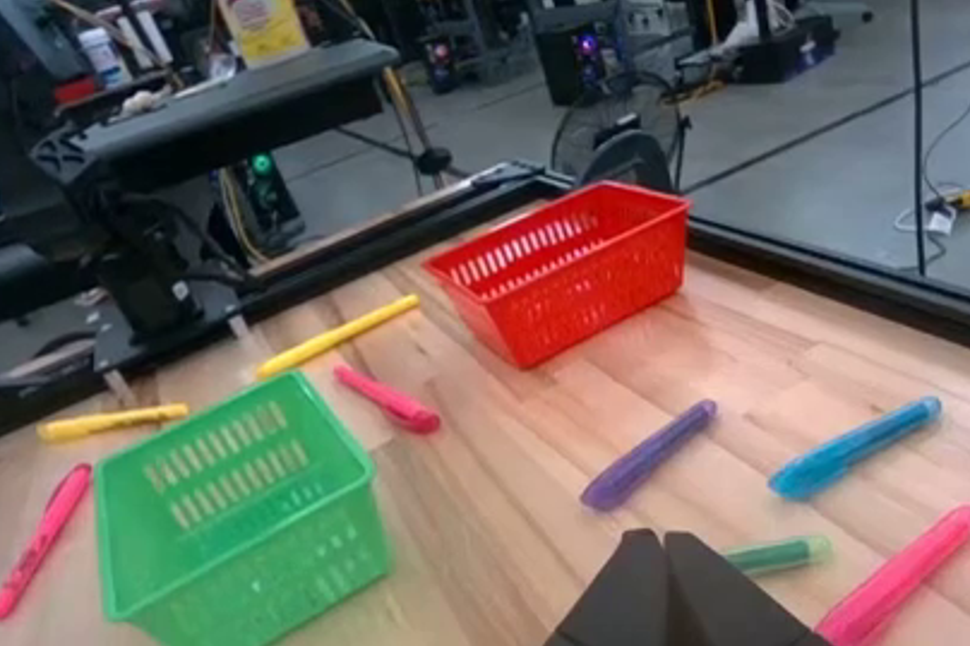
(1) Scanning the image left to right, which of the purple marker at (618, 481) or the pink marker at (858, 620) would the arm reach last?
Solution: The pink marker
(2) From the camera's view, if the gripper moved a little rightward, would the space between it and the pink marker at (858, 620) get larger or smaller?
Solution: Smaller
